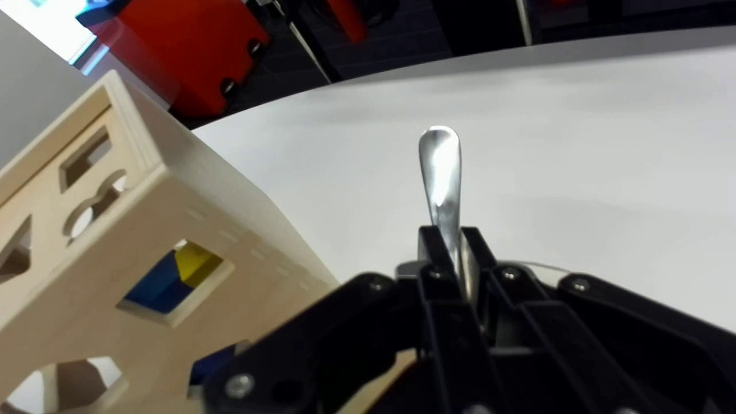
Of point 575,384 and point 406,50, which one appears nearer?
point 575,384

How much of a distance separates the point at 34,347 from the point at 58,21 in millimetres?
2365

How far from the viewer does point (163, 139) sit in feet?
0.616

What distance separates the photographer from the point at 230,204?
0.186 m

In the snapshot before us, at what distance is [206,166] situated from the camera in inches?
8.67

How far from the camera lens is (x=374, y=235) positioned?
270 millimetres

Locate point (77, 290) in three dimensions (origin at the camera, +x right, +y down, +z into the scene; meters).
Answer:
(-0.105, 0.030, 0.151)

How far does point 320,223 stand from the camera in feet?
0.975

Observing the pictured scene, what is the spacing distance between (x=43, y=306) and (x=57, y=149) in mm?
128

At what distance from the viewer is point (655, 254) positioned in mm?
192

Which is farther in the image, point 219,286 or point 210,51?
point 210,51

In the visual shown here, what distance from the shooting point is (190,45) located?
1.797m

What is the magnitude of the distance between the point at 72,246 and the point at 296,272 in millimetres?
92

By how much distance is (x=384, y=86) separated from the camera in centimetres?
34.8

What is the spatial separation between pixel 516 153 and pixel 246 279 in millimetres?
170

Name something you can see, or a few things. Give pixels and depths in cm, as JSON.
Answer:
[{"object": "spoon", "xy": [442, 164], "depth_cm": 17.7}]

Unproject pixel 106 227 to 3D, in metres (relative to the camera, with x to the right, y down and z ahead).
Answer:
(-0.092, 0.007, 0.147)

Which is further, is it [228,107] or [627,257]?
[228,107]
